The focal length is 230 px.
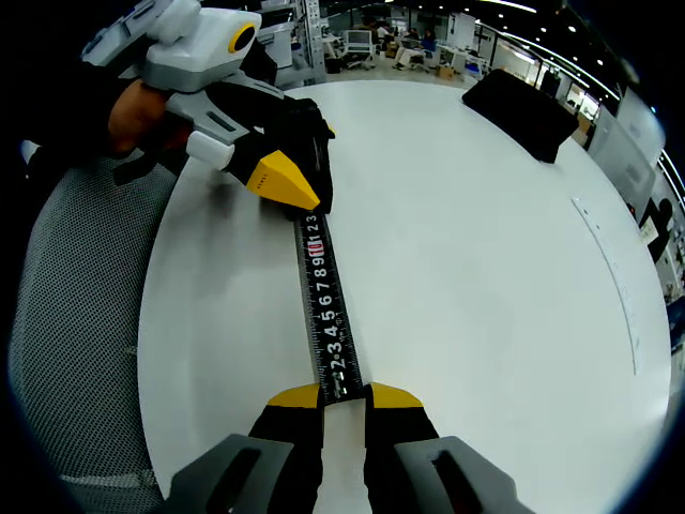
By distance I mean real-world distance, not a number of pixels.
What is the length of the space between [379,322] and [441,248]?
7.6cm

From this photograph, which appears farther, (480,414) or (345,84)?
(345,84)

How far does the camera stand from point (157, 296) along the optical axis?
15.6 centimetres

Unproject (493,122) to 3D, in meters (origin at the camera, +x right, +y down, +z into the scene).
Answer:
(0.285, -0.284, 0.293)

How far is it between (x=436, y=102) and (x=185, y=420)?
57.5 centimetres

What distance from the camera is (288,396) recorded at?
8.7 centimetres

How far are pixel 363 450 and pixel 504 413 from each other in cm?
9.7

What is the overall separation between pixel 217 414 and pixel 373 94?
1.704 feet

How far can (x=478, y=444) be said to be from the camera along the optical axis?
0.095m

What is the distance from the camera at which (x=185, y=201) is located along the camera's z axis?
22.0 centimetres

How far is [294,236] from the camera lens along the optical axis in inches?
6.96

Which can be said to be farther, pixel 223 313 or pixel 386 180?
pixel 386 180

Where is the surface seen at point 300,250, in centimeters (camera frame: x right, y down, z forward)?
(-3.2, -1.5, 16.2)

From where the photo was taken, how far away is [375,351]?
13.0 cm

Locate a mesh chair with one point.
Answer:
[80,354]

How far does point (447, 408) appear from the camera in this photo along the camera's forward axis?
109 mm

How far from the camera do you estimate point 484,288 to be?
14.3 cm
